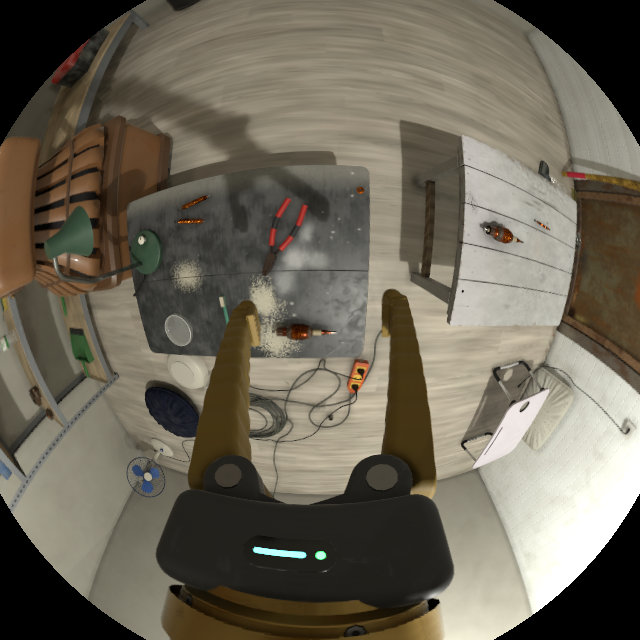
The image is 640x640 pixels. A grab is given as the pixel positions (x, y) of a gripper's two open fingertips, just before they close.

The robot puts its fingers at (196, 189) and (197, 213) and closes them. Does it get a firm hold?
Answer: Yes

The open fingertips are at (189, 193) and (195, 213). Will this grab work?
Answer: Yes

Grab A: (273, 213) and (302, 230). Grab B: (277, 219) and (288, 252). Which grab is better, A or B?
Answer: A

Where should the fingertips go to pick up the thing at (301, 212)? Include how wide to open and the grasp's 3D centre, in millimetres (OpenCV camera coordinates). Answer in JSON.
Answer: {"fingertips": [[265, 233], [300, 238]], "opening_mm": 78, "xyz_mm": [-81, -182, 448]}

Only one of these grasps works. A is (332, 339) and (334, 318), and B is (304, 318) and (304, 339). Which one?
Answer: B

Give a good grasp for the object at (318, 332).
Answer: [[302, 314], [307, 341]]

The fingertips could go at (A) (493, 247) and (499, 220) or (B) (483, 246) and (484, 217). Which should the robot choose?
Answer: A

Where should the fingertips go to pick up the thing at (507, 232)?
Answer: [[499, 246], [502, 224]]

